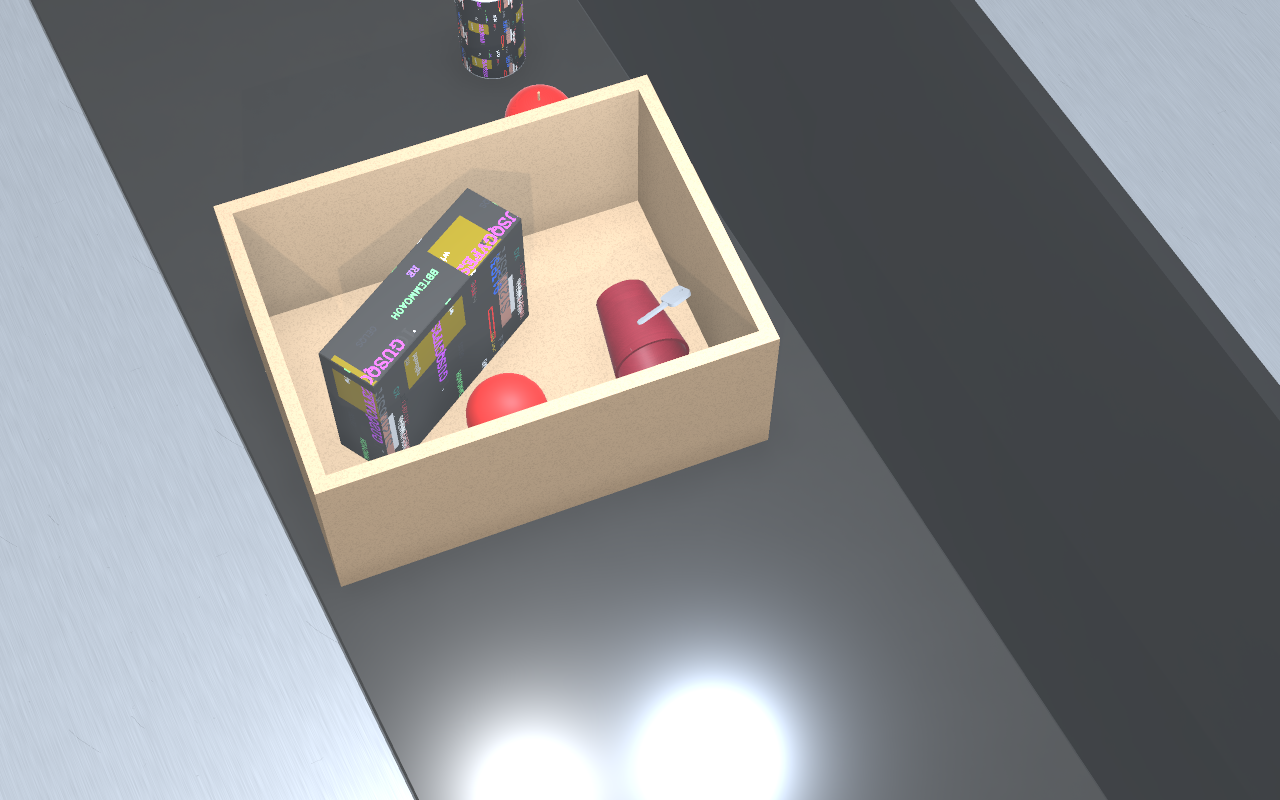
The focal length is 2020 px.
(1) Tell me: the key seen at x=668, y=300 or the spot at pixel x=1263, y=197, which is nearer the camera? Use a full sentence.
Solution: Comparing the key seen at x=668, y=300 and the spot at pixel x=1263, y=197, the smaller distance from the camera belongs to the key seen at x=668, y=300.
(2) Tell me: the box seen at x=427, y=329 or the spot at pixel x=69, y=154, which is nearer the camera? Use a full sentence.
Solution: Comparing the box seen at x=427, y=329 and the spot at pixel x=69, y=154, the smaller distance from the camera belongs to the box seen at x=427, y=329.
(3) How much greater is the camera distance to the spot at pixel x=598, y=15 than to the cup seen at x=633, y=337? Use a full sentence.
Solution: Seen from the camera, the spot at pixel x=598, y=15 lies further off than the cup seen at x=633, y=337 by about 1.02 metres.
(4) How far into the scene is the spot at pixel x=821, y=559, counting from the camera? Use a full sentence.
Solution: The camera depth at the spot at pixel x=821, y=559 is 1.76 metres.
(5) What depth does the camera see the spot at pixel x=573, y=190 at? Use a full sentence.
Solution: The spot at pixel x=573, y=190 has a depth from the camera of 1.89 metres.
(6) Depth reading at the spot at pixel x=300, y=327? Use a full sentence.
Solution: The distance from the camera to the spot at pixel x=300, y=327 is 1.87 metres.
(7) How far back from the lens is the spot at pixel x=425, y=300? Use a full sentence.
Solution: The spot at pixel x=425, y=300 appears at a camera distance of 1.70 metres.
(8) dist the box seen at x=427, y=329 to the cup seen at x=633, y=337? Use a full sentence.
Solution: The segment joining the box seen at x=427, y=329 and the cup seen at x=633, y=337 has a length of 0.20 metres.
